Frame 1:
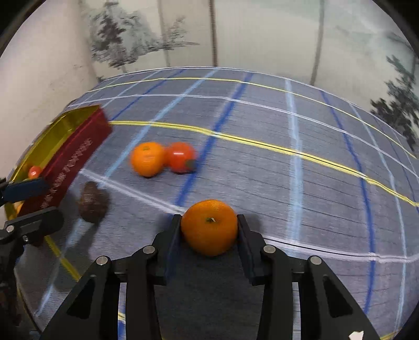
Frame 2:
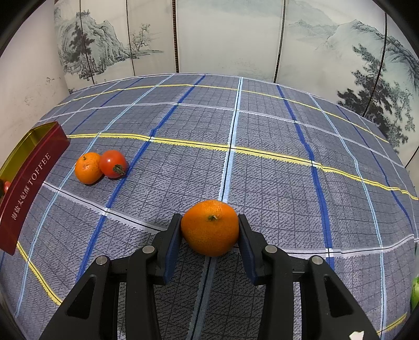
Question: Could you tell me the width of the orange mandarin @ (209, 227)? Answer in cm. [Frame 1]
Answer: around 3.7 centimetres

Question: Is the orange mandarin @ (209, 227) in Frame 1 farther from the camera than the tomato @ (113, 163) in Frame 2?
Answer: no

